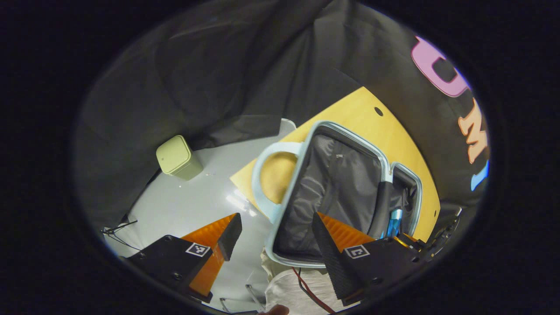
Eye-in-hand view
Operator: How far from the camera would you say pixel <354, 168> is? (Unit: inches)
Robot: 10.4 in
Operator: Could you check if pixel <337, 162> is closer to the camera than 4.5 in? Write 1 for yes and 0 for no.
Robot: 0
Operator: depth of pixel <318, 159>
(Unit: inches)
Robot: 10.1 in
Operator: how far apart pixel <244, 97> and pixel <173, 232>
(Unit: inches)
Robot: 41.3 in
